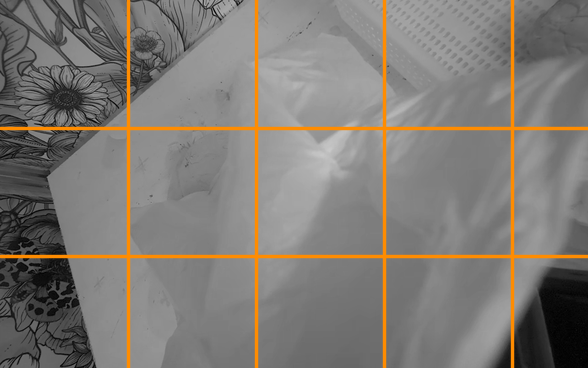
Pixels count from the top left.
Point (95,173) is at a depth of 0.425 metres.
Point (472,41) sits 0.308 metres from the camera.
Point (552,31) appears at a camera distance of 0.258 metres.
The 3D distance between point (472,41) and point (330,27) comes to 0.199 metres.
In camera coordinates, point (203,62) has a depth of 0.410 metres.
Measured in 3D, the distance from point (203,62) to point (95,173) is 0.289 metres.
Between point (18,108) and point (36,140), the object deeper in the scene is point (36,140).
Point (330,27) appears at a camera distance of 0.358 metres.
